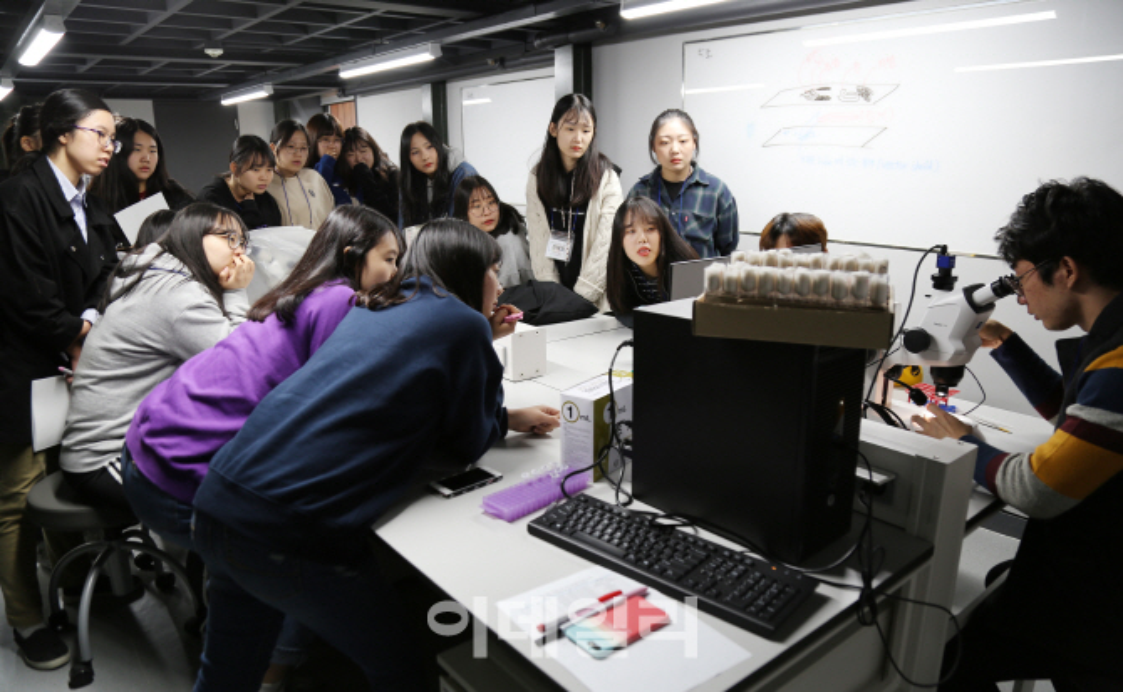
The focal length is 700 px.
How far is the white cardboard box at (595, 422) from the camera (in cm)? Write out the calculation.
Endpoints: (614, 371), (613, 473)
True size: about 22.5 cm
Size in the image = sqrt((614 - 613)^2 + (473 - 371)^2) = 102 px
Depth = focal length * true size / size in the image = 700 * 22.5 / 102 = 154.4 cm
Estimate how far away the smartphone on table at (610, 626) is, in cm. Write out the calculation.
Endpoints: (577, 646), (657, 606)
True size: about 13.2 cm
Size in the image = sqrt((657 - 577)^2 + (646 - 606)^2) = 89 px
Depth = focal length * true size / size in the image = 700 * 13.2 / 89 = 103.8 cm
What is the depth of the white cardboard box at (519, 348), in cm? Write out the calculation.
Endpoints: (519, 322), (519, 381)
True size: about 19.2 cm
Size in the image = 381 - 322 = 59 px
Depth = focal length * true size / size in the image = 700 * 19.2 / 59 = 227.8 cm
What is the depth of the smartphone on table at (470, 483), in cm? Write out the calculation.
Endpoints: (437, 492), (495, 470)
True size: about 13.5 cm
Size in the image = sqrt((495 - 437)^2 + (492 - 470)^2) = 62 px
Depth = focal length * true size / size in the image = 700 * 13.5 / 62 = 152.4 cm
